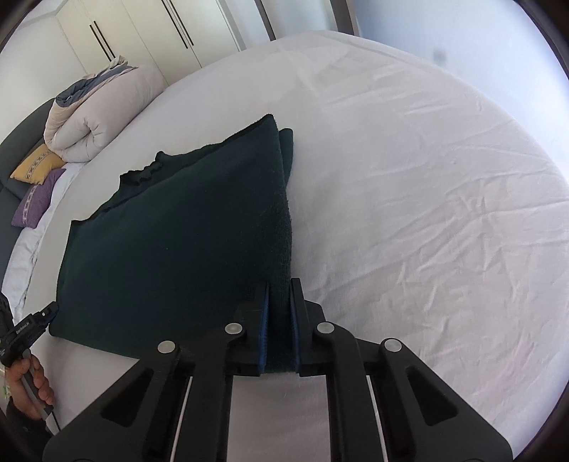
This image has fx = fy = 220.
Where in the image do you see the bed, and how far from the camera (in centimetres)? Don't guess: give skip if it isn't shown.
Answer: <426, 177>, 15.0 centimetres
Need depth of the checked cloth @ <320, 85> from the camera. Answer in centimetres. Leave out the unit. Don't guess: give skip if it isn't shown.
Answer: skip
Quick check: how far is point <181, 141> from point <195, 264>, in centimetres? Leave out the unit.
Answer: 29.5
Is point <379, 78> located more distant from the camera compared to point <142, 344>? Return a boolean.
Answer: True
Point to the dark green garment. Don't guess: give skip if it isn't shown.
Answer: <185, 242>
